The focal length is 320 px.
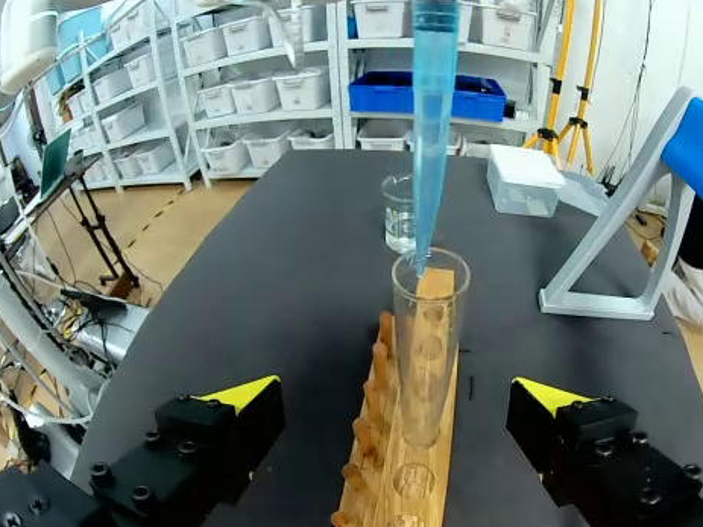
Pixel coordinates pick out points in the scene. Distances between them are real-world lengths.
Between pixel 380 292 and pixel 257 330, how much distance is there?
0.14 metres

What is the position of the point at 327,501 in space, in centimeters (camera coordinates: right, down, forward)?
(-2.6, 18.3, 19.8)

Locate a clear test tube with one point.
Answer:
[425,356]

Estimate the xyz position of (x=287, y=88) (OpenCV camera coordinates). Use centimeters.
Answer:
(-41.0, -103.0, 168.5)

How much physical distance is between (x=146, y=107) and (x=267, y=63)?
1516 mm

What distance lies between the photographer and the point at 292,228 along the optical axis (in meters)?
0.47

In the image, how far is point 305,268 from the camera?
399 millimetres

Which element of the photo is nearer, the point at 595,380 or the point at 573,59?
the point at 595,380

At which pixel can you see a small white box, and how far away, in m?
(524, 187), 0.411 m

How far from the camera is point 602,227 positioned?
8.99 inches

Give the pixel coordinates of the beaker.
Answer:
(403,211)

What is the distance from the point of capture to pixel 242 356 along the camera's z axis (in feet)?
1.01

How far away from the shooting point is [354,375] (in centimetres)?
28.2

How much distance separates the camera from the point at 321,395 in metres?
0.27

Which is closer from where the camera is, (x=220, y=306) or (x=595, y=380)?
(x=595, y=380)

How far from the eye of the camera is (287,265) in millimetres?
407

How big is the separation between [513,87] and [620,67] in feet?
2.79

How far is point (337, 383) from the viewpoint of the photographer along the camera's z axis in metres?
0.28

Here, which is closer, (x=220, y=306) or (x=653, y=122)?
(x=220, y=306)

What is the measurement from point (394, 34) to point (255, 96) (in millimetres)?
915
